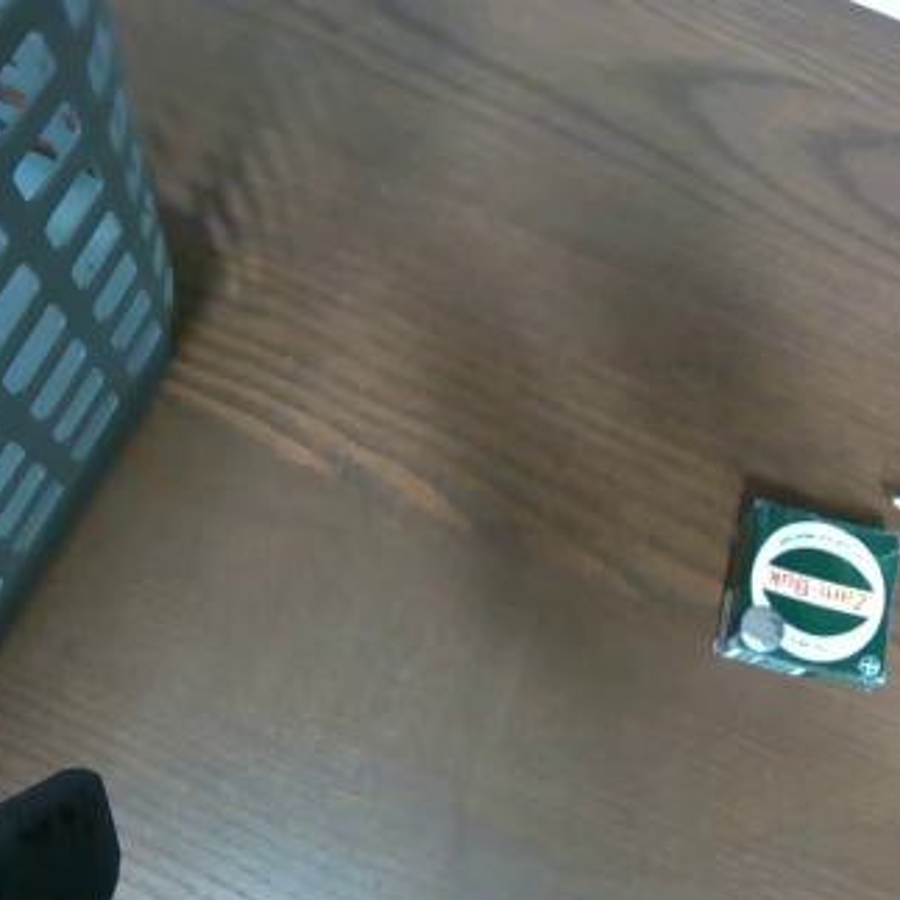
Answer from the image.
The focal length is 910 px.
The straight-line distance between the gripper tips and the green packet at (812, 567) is 283 mm.
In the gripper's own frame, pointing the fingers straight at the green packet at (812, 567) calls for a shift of 106 mm right and 108 mm down.
